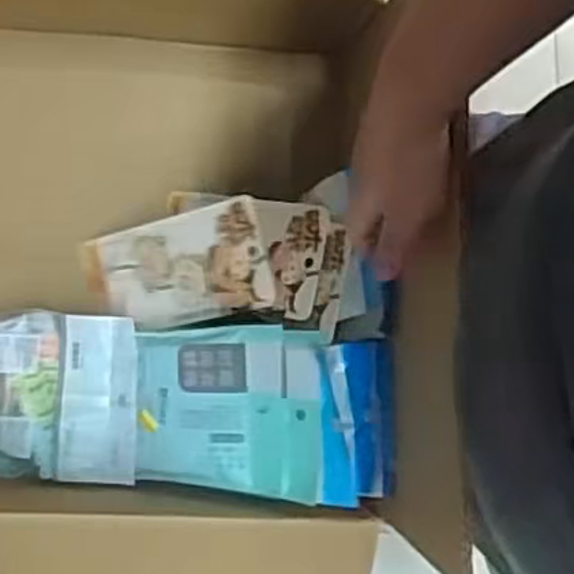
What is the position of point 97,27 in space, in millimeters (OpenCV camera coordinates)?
(-188, -257, 853)

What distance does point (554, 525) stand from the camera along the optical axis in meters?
0.382

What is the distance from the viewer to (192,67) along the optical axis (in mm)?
876

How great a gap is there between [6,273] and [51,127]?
0.149 metres

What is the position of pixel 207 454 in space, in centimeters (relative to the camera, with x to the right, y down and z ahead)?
(-6.8, 14.2, 76.6)

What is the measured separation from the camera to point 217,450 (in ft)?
2.502

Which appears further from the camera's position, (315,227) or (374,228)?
(315,227)

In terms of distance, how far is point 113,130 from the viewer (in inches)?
34.07

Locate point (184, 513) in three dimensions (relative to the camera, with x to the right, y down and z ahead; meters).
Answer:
(-0.083, 0.181, 0.725)

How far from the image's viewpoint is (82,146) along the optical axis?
85.9 centimetres

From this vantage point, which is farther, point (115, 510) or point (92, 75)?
point (92, 75)

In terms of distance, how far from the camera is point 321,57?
2.974 ft

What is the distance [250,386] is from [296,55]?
1.173 ft

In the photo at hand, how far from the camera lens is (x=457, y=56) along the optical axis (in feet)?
1.553

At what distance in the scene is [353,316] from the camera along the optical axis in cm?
72.9

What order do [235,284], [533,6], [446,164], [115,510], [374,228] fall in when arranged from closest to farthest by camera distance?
[533,6] → [446,164] → [374,228] → [115,510] → [235,284]

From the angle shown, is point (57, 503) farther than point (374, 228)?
Yes

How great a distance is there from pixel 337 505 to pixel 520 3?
427 millimetres

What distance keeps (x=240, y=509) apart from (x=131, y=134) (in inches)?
14.92

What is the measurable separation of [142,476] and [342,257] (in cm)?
26.7

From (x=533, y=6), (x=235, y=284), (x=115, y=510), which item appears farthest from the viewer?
(x=235, y=284)

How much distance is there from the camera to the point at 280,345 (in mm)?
743
